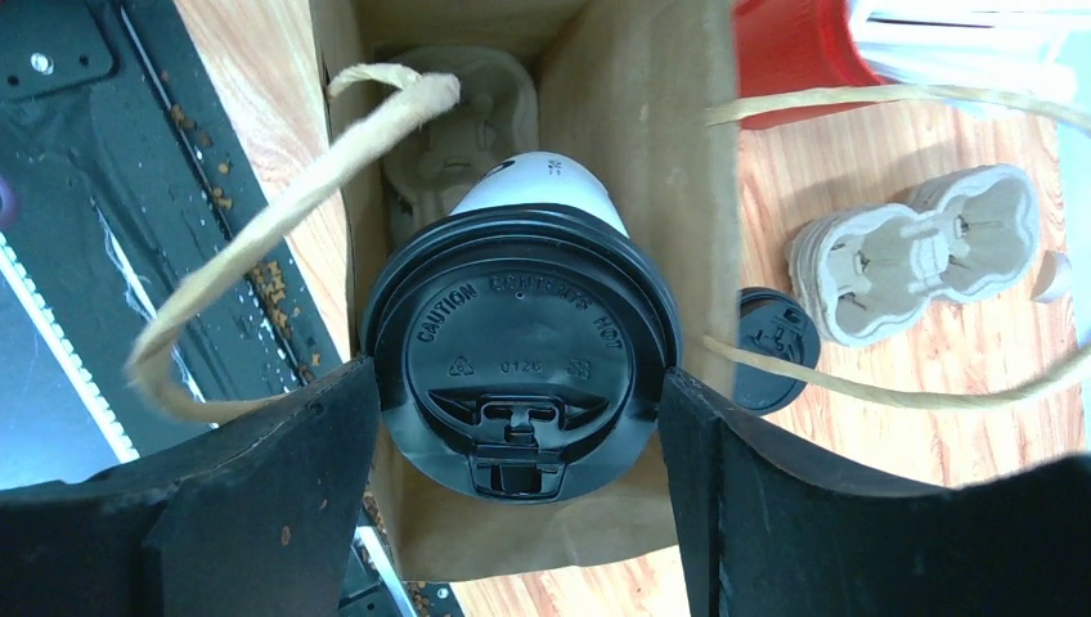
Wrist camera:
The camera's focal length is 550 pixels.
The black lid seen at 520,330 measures 3.1 inches across.
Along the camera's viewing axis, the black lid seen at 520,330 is 5.3 inches out.
